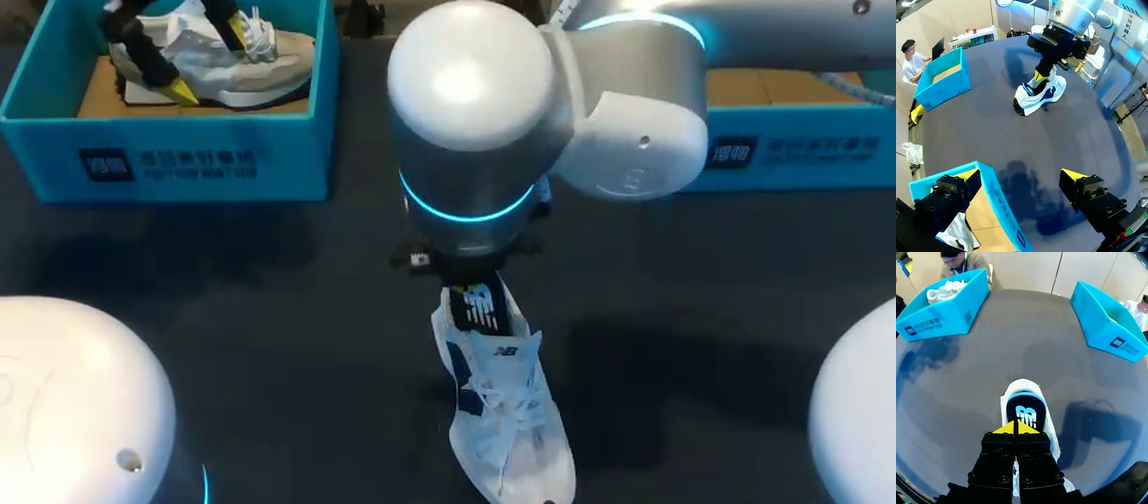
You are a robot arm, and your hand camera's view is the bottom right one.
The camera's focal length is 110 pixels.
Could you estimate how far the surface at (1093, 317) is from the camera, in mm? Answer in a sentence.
The surface at (1093, 317) is at a depth of 275 mm.
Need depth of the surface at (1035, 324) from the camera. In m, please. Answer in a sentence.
Seen from the camera, the surface at (1035, 324) lies at a depth of 0.338 m.
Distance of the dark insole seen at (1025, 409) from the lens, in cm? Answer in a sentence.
The camera is separated from the dark insole seen at (1025, 409) by 14.4 cm.
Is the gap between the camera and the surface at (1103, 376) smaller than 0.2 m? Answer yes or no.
no
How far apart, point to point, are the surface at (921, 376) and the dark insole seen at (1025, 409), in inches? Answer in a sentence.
Measured in 3D, the distance from the surface at (921, 376) to the dark insole seen at (1025, 409) is 13.8 in.
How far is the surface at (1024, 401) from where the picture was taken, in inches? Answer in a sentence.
The range from the camera to the surface at (1024, 401) is 5.5 in.
